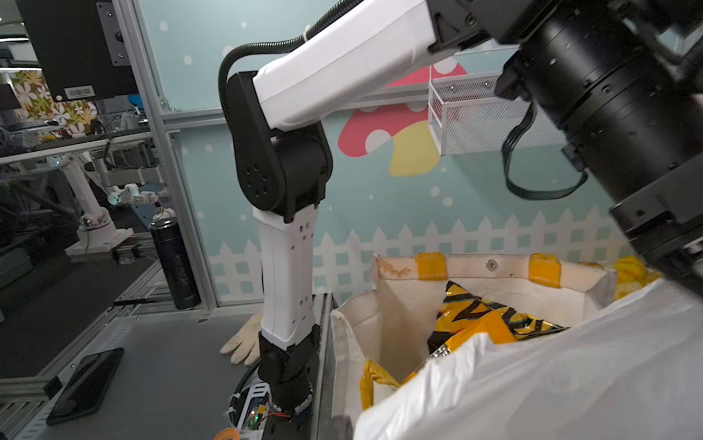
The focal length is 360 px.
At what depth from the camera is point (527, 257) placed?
47.3cm

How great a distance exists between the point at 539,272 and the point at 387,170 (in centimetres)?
38.2

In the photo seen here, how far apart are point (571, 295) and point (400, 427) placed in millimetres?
446

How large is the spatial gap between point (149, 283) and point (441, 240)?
0.821m

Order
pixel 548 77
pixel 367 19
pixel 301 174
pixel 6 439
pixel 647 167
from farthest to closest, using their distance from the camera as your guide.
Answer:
pixel 6 439 → pixel 301 174 → pixel 367 19 → pixel 548 77 → pixel 647 167

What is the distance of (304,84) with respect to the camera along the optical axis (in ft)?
1.008

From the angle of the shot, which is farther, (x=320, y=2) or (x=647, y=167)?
(x=320, y=2)

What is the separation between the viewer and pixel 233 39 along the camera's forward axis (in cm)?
68.7

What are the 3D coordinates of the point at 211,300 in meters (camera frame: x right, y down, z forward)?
(-0.340, 0.184, 0.852)

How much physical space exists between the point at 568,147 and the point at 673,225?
0.067 m

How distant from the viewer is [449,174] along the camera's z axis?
763 mm

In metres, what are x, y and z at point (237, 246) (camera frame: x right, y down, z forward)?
(-0.263, 0.058, 0.820)

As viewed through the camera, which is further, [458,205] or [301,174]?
[458,205]

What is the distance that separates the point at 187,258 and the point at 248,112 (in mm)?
615

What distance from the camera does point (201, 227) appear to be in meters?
0.807

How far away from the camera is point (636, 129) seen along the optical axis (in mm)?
183

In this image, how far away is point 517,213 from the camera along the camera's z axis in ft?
2.597

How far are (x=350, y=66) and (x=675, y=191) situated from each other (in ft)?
0.698

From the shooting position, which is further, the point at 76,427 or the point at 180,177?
the point at 180,177

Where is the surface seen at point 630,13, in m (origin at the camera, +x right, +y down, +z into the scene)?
(0.151, -0.104, 0.196)

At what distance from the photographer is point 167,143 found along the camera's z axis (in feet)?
2.399

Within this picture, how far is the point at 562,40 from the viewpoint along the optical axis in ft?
0.670

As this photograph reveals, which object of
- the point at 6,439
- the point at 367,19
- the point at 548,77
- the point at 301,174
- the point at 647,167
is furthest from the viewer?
the point at 6,439
